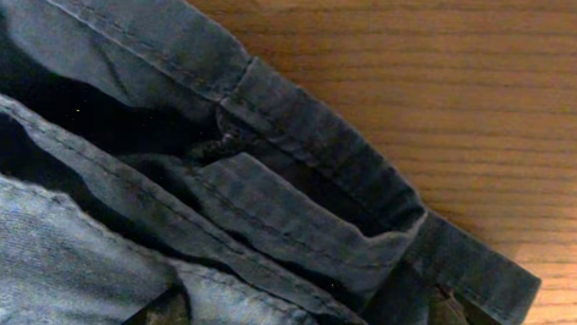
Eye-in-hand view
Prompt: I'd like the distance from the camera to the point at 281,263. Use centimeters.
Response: 9.9 centimeters.

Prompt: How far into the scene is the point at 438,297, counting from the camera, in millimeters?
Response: 86 millimeters.

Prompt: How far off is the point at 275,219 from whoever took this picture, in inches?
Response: 3.7 inches.

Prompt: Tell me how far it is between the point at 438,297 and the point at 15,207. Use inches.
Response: 4.0 inches.

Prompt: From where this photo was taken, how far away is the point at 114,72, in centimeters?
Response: 9.3 centimeters.

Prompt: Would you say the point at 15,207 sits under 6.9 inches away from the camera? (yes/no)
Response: Yes.

